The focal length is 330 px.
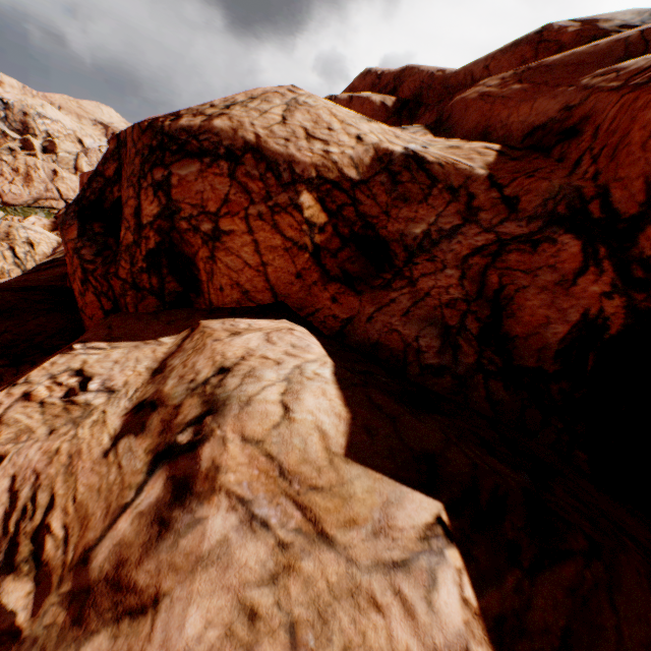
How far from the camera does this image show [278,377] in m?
5.60

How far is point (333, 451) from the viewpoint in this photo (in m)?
4.57

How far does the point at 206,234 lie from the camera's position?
8.73m

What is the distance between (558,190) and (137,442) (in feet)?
32.9

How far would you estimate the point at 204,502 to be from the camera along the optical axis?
13.2 feet

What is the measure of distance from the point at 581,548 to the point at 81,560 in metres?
6.13

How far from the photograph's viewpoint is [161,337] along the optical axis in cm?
821

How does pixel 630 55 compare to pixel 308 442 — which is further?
pixel 630 55

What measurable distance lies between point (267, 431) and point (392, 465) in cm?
182

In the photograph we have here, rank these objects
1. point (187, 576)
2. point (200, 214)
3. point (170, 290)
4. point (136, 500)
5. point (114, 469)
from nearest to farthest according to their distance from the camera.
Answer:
point (187, 576)
point (136, 500)
point (114, 469)
point (200, 214)
point (170, 290)

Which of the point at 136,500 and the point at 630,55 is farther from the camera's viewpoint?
the point at 630,55

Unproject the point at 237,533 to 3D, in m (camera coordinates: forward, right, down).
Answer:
(3.79, -1.03, 2.43)

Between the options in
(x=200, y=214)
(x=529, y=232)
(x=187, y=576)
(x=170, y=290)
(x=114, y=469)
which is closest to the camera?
(x=187, y=576)

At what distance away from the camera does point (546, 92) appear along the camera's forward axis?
1069 centimetres

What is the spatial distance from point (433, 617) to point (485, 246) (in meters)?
7.39

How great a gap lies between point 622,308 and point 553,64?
10.6m

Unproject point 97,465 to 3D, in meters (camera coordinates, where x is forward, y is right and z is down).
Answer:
(5.01, -3.51, 2.15)

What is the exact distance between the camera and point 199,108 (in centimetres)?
988

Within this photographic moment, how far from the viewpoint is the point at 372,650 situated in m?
3.17

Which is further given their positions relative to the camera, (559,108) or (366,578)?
(559,108)

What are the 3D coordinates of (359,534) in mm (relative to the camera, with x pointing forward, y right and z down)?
(3881, 406, 2492)

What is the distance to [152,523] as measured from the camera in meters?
4.01

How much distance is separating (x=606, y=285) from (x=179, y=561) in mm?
8839
